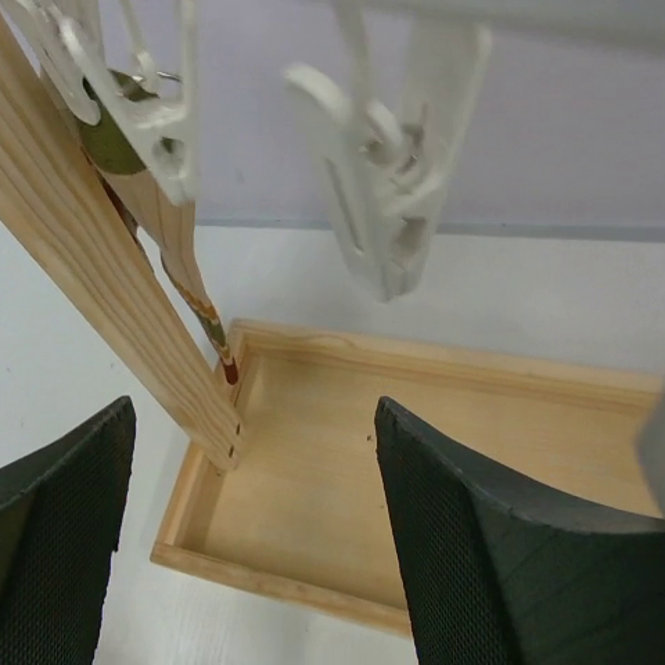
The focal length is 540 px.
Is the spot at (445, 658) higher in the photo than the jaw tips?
no
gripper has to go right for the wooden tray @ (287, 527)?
yes
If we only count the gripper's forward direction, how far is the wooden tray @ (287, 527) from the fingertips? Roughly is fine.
4 inches
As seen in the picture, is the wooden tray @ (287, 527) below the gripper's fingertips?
yes
